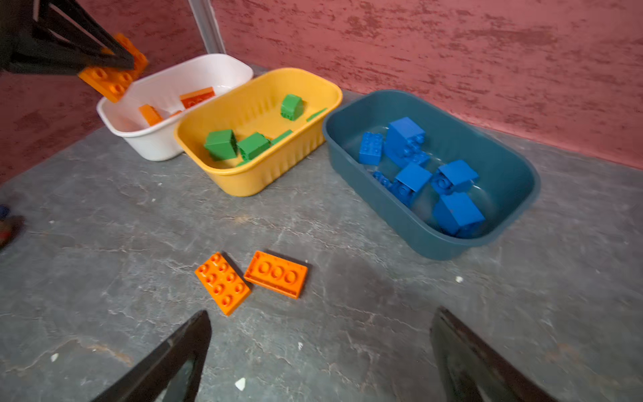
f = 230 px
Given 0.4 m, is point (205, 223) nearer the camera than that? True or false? true
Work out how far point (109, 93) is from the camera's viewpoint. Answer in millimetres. Point (109, 93) sits about 223 mm away.
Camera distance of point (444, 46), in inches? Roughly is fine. The camera is 15 in from point (444, 46).
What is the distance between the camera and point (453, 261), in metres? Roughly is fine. Looks like 0.26 m.
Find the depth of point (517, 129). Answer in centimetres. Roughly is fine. Around 40 cm.
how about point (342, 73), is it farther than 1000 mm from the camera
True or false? false
